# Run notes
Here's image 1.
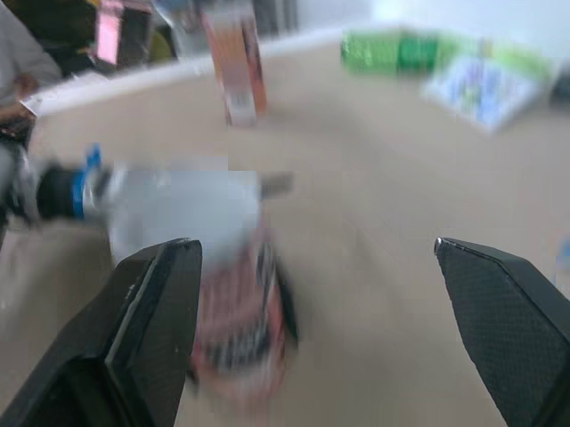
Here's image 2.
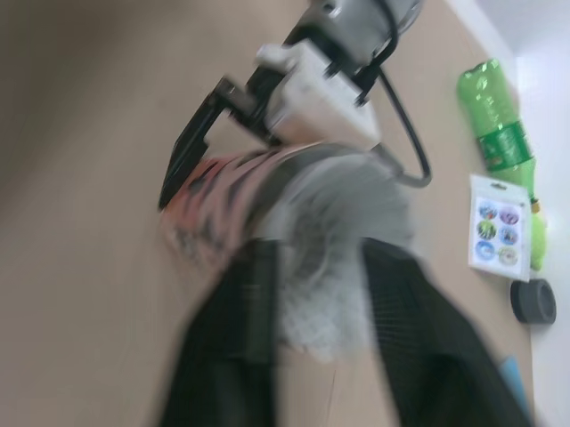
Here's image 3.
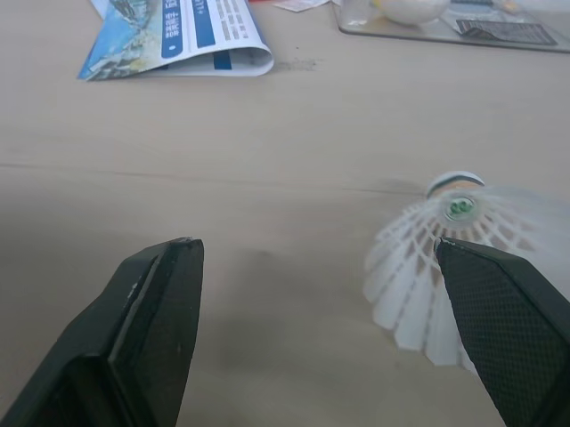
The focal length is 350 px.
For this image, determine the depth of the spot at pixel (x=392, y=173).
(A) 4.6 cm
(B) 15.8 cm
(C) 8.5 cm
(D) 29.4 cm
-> (B) 15.8 cm
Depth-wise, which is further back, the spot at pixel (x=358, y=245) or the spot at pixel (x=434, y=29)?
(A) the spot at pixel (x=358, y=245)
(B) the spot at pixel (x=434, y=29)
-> (B) the spot at pixel (x=434, y=29)
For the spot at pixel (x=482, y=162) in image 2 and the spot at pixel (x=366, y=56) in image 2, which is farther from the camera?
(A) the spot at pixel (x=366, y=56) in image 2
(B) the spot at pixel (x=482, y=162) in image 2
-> (B) the spot at pixel (x=482, y=162) in image 2
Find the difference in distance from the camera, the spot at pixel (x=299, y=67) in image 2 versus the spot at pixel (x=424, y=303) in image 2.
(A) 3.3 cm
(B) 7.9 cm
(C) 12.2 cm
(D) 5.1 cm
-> (B) 7.9 cm
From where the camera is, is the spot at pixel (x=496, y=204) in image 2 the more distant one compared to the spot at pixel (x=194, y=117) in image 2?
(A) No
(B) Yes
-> (B) Yes
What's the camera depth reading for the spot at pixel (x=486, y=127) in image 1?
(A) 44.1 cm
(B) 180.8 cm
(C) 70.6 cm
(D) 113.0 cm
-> (A) 44.1 cm
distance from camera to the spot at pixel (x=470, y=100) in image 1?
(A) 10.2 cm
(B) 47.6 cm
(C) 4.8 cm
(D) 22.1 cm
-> (B) 47.6 cm
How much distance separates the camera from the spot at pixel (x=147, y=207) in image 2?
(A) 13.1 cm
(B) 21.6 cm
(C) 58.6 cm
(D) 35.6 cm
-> (B) 21.6 cm
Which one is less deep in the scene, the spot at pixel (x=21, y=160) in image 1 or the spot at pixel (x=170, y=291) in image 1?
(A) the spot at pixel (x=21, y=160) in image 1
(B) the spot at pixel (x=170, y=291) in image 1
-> (B) the spot at pixel (x=170, y=291) in image 1
